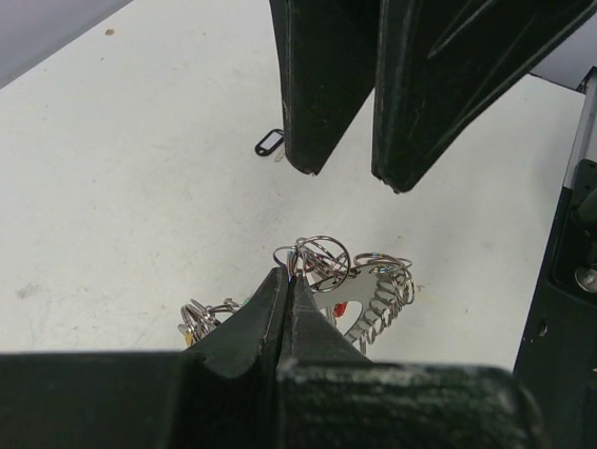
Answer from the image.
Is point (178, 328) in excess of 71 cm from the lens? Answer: nope
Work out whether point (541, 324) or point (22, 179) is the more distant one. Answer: Between point (541, 324) and point (22, 179), the more distant from the lens is point (22, 179).
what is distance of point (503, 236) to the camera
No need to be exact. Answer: The depth of point (503, 236) is 46 cm.
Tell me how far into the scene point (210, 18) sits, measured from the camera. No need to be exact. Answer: Point (210, 18) sits 66 cm from the camera.
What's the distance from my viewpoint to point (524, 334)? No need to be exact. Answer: Along the camera's viewing axis, point (524, 334) is 40 cm out.
